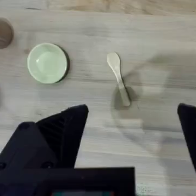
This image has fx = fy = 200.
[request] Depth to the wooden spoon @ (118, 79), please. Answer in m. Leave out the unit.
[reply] 0.394
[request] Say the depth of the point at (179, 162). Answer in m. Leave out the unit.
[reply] 0.390
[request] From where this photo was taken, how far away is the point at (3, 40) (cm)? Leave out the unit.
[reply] 41.5
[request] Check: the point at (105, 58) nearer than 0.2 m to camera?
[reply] No.
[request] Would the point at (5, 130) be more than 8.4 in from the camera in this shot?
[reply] Yes.
